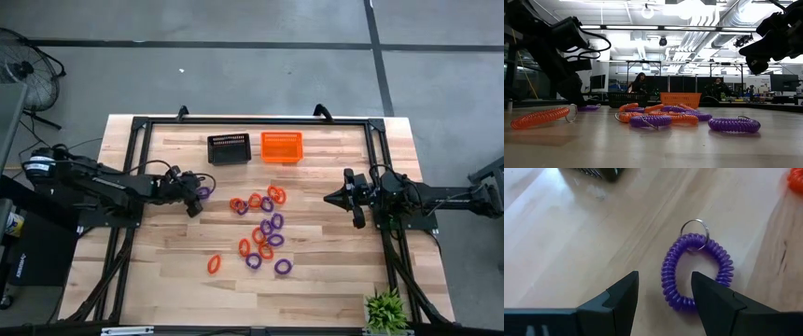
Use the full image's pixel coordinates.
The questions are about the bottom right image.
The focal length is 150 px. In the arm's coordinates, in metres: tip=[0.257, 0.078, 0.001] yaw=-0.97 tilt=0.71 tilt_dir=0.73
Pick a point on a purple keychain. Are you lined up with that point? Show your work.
Purple keychain: at (669, 271)
Going straight down, the gripper lands at: (668, 280)
Gap right in the image: about 0.001 m
Gap up in the image: about 0.004 m
Image right, in the arm's axes = (cos(yaw), sin(yaw)) = (cos(-0.97), sin(-0.97)) = (0.565, -0.825)
Image up, in the arm's axes = (-sin(yaw), cos(yaw)) = (0.825, 0.565)
Move = gap right * image right + gap up * image up = 0.001 * (0.565, -0.825) + 0.004 * (0.825, 0.565) = (0.004, 0.001) m
New position = tip + move = (0.257, 0.078) + (0.004, 0.001) = (0.261, 0.079) m
Length of the move = sqrt(0.004^2 + 0.001^2) = 0.004 m
Lined up (within 0.02 m)? 0.004 < 0.02, so yes
